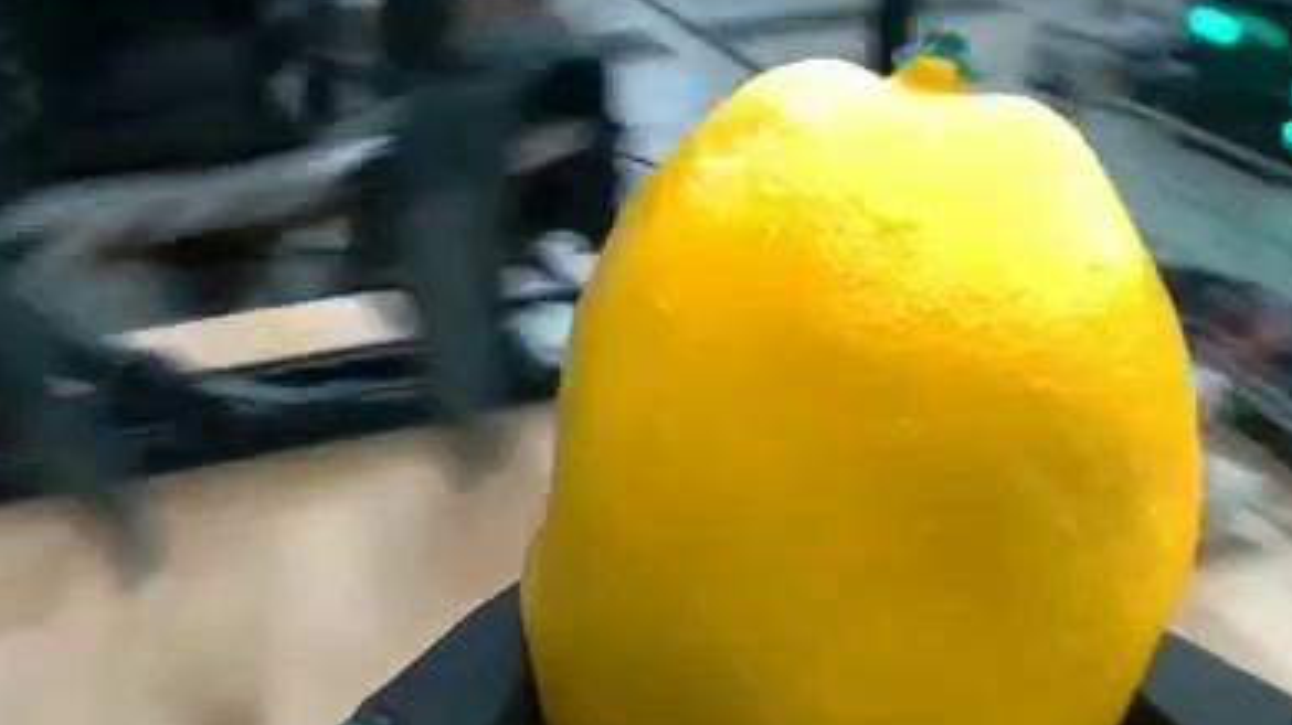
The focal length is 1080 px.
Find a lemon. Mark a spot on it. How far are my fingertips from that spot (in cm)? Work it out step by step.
Where the fingertips would meet: pixel (783, 636), depth ~ 10.9 cm
Lemon: pixel (862, 484), depth ~ 6.9 cm
Ahead = object depth - fingertip depth = 6.9 - 10.9 = -4.0 cm
Right of the fingertips ~ 0.1 cm
Down from the fingertips ~ -1.6 cm
Distance = sqrt(ahead**2 + right**2 + down**2) = sqrt((-4.0)**2 + 0.1**2 + (-1.6)**2) = 4.3 cm
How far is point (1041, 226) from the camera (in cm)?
7.1
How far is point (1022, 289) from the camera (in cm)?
6.9
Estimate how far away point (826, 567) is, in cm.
7.1
